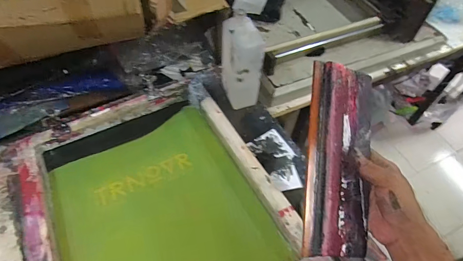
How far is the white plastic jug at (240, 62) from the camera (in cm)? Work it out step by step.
Edges: (242, 14), (242, 108)
True size: about 21.3 cm
Apparent size = 108 - 14 = 94 px
Focal length: about 300 px
Depth = focal length * true size / apparent size = 300 * 21.3 / 94 = 68.0 cm
